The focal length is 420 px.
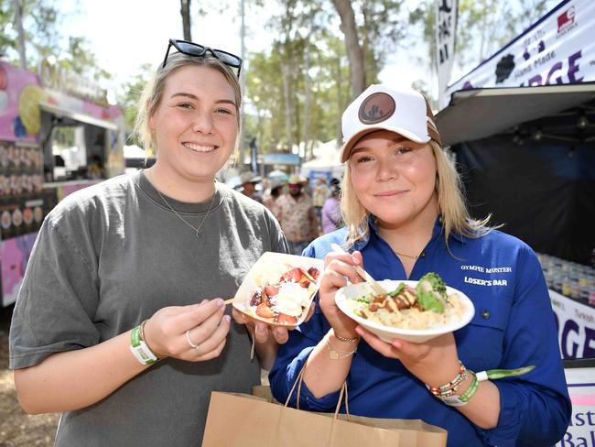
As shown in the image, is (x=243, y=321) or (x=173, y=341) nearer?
(x=173, y=341)

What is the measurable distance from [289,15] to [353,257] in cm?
3612

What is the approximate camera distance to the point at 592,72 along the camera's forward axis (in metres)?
3.54

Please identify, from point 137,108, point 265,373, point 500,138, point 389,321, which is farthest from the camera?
point 500,138

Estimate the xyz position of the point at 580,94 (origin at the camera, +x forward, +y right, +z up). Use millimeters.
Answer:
(3805, 2537, 1151)

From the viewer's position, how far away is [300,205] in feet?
27.2

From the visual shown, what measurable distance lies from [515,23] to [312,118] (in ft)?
83.5

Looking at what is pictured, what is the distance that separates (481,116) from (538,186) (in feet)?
8.80

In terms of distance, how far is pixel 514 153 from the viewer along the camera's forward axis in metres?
7.00

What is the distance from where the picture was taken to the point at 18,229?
6215 millimetres

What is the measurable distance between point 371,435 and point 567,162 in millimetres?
6381

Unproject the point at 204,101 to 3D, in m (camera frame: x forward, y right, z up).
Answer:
(1.73, -0.38, 0.50)

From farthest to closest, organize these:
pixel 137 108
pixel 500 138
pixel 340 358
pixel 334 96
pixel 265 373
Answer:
pixel 334 96 > pixel 500 138 > pixel 265 373 > pixel 137 108 > pixel 340 358

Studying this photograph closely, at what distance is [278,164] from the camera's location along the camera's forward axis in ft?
118

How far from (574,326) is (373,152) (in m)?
3.72

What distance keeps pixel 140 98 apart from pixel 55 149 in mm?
7189

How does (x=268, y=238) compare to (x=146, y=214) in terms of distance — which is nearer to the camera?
(x=146, y=214)

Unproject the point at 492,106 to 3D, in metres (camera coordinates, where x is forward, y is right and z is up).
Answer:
(4.31, 1.98, 1.18)

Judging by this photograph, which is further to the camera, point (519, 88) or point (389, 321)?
point (519, 88)

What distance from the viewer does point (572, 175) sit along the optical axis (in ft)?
20.6

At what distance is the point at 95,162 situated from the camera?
10234mm

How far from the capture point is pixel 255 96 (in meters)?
55.9

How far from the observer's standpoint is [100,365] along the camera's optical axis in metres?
1.40
